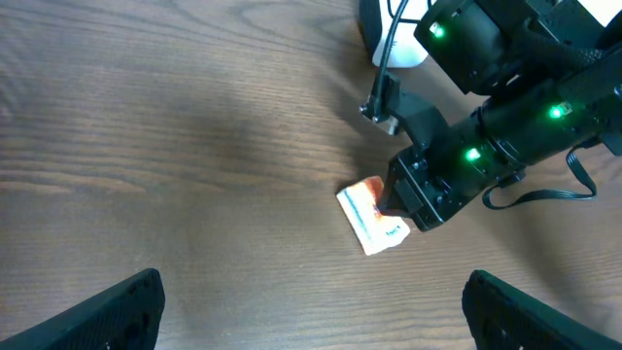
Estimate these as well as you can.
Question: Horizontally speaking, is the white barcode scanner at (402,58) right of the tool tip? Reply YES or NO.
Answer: YES

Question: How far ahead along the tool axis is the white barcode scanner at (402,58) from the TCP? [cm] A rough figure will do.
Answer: Around 40 centimeters forward.

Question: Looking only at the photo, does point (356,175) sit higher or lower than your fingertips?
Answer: In the photo, point (356,175) appears higher than the fingertips.

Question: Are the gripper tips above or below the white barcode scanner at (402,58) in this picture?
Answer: In the picture, the gripper tips are below the white barcode scanner at (402,58).

